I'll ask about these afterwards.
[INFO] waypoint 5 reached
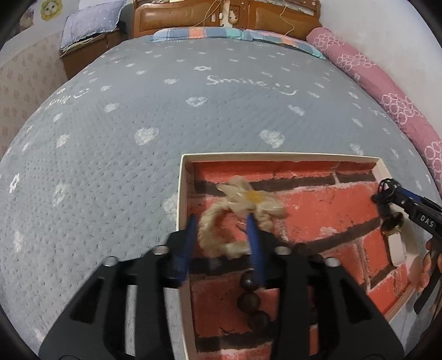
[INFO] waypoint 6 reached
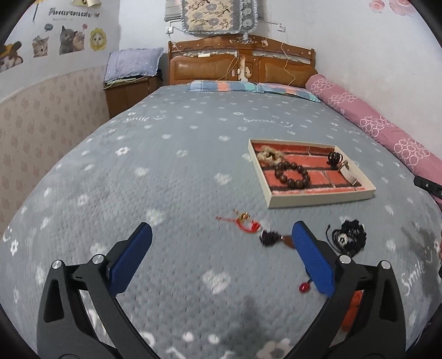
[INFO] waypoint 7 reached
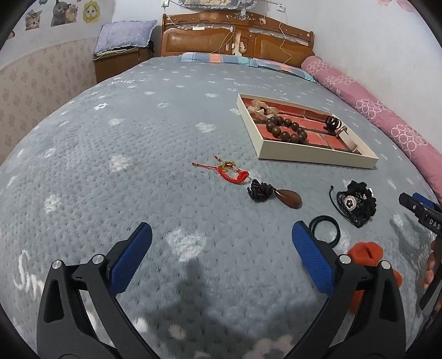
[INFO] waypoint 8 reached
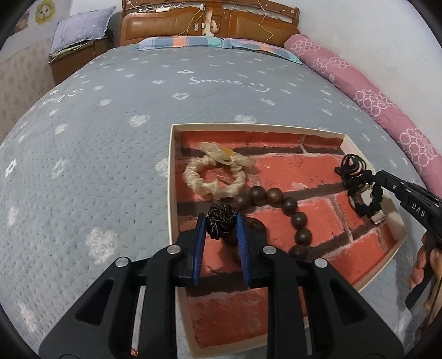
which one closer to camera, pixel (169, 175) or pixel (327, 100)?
Pixel (169, 175).
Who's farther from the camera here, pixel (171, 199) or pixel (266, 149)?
Pixel (266, 149).
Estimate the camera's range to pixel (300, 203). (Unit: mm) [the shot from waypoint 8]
~191 mm.
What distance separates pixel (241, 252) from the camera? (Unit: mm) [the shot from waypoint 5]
~134 mm.
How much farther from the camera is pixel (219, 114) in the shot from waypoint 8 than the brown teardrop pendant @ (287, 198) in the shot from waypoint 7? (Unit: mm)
95 mm.
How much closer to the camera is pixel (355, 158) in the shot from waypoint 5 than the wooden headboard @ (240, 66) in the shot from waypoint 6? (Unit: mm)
1416 mm.
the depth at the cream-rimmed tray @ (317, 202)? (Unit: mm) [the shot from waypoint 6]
~320 mm.
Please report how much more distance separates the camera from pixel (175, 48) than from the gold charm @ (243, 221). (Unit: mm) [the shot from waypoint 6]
~1255 mm.
